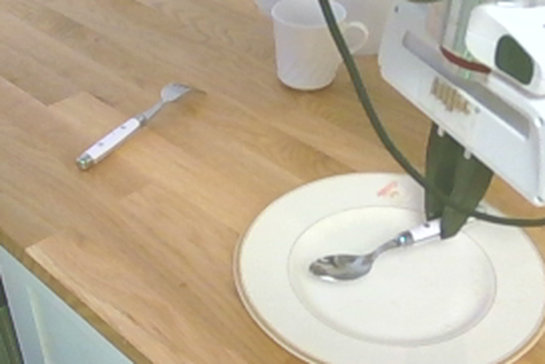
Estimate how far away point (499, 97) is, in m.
0.521
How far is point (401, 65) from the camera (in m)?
0.606
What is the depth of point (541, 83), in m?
0.461
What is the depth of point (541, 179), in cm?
50.0
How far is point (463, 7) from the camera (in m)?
0.488
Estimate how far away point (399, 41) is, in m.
0.600
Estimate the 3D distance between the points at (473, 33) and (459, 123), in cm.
8.6
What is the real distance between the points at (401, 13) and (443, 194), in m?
0.143
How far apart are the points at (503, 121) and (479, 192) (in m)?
0.093
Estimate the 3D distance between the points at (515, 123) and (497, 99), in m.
0.023
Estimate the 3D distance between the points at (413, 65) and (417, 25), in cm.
3.1
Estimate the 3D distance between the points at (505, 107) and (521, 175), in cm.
4.6
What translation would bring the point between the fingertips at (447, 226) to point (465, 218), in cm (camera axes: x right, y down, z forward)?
1.0, -0.6, -2.0
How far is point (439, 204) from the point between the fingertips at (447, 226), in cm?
2.5
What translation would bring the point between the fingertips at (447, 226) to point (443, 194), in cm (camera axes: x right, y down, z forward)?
-0.8, -2.5, -2.0
